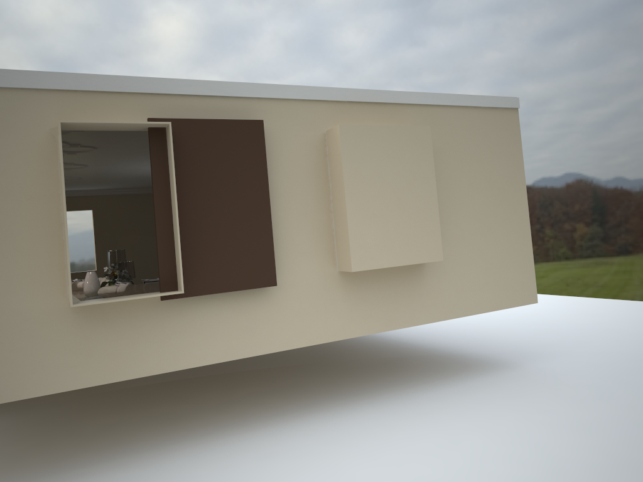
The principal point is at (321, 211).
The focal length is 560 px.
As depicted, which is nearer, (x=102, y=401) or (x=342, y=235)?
(x=342, y=235)

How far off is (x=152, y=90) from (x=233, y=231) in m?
1.36

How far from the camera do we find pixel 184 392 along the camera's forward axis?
21.7ft

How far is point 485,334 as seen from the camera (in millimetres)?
8429

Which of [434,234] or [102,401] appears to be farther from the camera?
[102,401]

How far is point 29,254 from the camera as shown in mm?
4142

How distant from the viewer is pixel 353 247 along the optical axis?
5.08 meters

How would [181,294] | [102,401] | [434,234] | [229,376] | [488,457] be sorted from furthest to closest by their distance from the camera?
[229,376] → [102,401] → [434,234] → [181,294] → [488,457]

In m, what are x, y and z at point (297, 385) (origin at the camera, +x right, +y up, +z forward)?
(-0.28, -2.03, 6.47)

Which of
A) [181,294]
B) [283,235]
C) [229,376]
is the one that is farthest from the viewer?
[229,376]

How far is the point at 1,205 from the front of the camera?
409 centimetres

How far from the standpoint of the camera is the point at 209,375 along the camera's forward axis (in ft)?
24.1

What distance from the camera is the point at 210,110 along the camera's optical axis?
4858mm

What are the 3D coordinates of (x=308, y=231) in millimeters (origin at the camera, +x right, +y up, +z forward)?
(-120, -188, 5198)

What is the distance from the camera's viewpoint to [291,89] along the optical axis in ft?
17.1

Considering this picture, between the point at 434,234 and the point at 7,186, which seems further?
the point at 434,234

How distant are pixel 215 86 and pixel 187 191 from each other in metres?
0.99

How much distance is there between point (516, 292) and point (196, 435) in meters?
3.75

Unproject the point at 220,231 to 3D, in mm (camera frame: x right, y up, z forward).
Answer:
(-849, -174, 4686)

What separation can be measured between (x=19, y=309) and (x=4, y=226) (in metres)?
0.62

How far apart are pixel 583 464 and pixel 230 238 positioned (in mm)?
3114

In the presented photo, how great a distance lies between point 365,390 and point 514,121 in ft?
11.6

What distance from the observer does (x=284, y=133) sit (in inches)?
203
